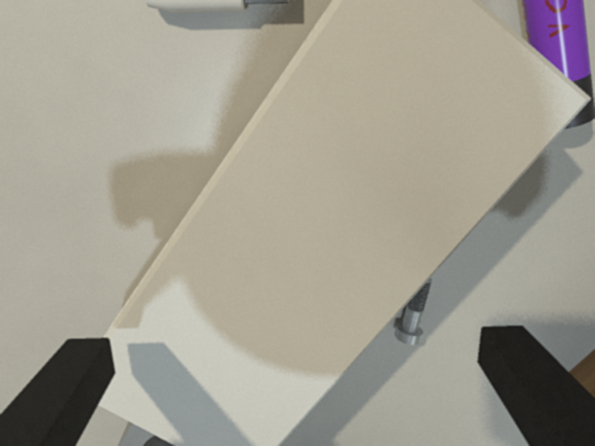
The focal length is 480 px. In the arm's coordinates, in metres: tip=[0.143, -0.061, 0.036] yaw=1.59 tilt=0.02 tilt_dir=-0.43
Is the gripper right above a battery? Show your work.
Battery: at (562, 44)
Where the gripper would land: (296, 315)
Error right in the picture ≈ 0.072 m
Error up in the picture ≈ 0.063 m
Picture right, in the arm's axes = (cos(yaw), sin(yaw)) = (cos(1.59), sin(1.59)) = (-0.019, 1.000)
Picture up, in the arm's axes = (-sin(yaw), cos(yaw)) = (-1.000, -0.019)
Move = error right · picture right + error up · picture up = 0.072 · (-0.019, 1.000) + 0.063 · (-1.000, -0.019) = (-0.064, 0.071) m
New position = tip + move = (0.143, -0.061) + (-0.064, 0.071) = (0.079, 0.010) m
Distance to move = √((-0.064)² + 0.071²) = 0.096 m
Lined up (within 0.02 m)? 0.096 ≥ 0.02, so no
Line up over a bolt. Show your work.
Bolt: at (413, 318)
Where the gripper would land: (296, 315)
Error right in the picture ≈ 0.040 m
Error up in the picture ≈ -0.023 m
Picture right, in the arm's axes = (cos(yaw), sin(yaw)) = (cos(1.59), sin(1.59)) = (-0.019, 1.000)
Picture up, in the arm's axes = (-sin(yaw), cos(yaw)) = (-1.000, -0.019)
Move = error right · picture right + error up · picture up = 0.040 · (-0.019, 1.000) + (-0.023) · (-1.000, -0.019) = (0.022, 0.040) m
New position = tip + move = (0.143, -0.061) + (0.022, 0.040) = (0.165, -0.021) m
Distance to move = √(0.022² + 0.040²) = 0.046 m
Lined up before moving (within 0.02 m)? 0.046 ≥ 0.02, so no
